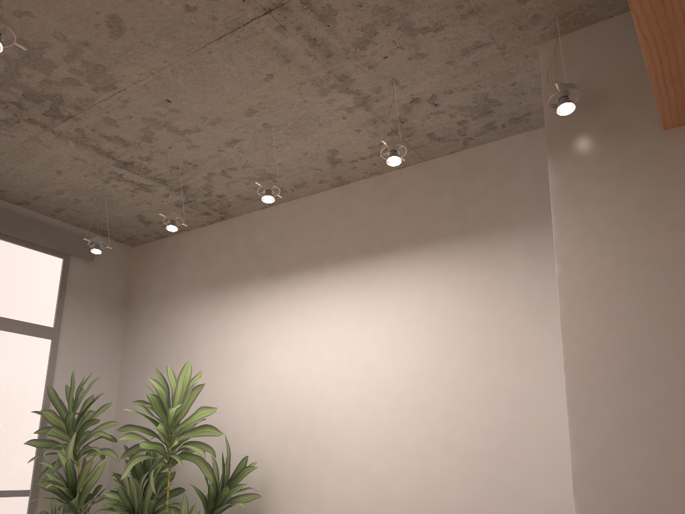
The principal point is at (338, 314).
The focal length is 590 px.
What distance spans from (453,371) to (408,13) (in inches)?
74.3

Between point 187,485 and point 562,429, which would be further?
point 187,485

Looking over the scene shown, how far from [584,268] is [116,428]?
162 inches

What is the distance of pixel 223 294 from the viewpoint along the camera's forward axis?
15.4 feet

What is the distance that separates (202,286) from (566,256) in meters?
3.15

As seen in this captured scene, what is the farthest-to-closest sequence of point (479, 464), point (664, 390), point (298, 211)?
point (298, 211) → point (479, 464) → point (664, 390)

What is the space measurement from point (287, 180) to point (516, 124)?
158 cm

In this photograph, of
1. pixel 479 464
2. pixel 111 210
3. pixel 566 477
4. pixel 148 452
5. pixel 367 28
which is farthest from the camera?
pixel 111 210

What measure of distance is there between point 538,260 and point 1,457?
13.0 ft

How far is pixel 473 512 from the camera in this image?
3.19 meters

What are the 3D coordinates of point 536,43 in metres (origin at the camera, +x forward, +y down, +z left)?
(2.77, -1.27, -0.93)

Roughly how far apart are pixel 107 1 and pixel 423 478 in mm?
2870

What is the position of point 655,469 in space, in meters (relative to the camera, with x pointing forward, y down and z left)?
(2.14, 0.56, -1.15)

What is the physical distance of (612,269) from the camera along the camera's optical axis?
2.37m

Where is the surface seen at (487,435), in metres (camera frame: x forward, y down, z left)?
(3.24, 0.66, -0.82)

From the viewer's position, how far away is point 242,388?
4.35 meters

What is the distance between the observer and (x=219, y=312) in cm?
467

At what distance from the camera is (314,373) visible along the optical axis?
4.01 m

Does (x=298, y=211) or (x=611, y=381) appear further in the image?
(x=298, y=211)

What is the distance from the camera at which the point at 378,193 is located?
403 centimetres

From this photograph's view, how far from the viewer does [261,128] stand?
352 centimetres

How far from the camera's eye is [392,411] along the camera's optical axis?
361 cm
